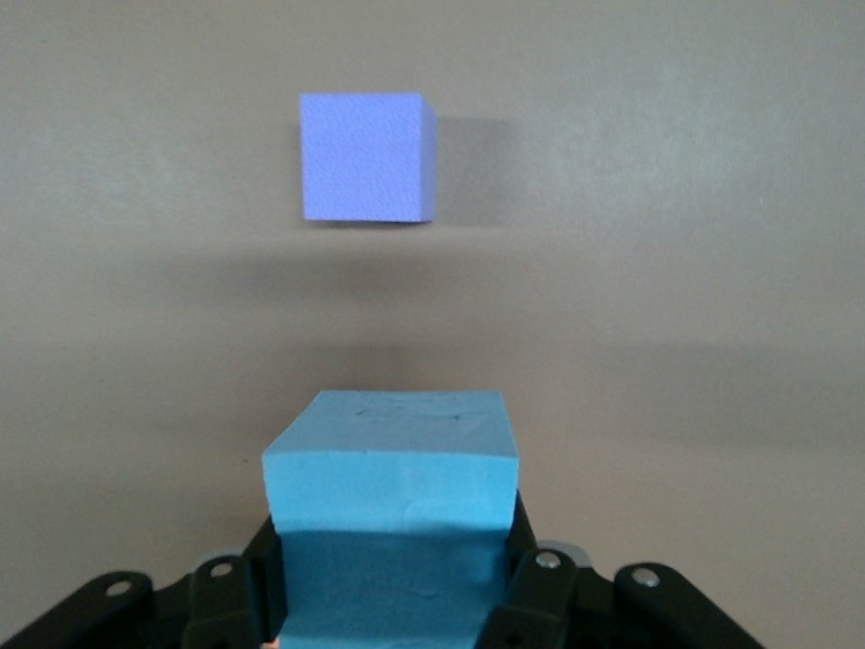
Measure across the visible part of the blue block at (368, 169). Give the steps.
Real size ≈ 6.0 cm
Edges: (368, 93), (368, 221)
Size in the image = 221 - 93 = 128 px
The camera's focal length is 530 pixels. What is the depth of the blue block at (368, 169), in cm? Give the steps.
Distance from the camera = focal length * real size / size in the image = 530 * 6.0 / 128 = 24.8 cm
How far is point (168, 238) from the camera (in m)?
0.338
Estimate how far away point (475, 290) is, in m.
0.322
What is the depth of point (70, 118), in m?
0.328
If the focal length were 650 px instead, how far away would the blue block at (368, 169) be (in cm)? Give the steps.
Distance from the camera = focal length * real size / size in the image = 650 * 6.0 / 128 = 30.5 cm
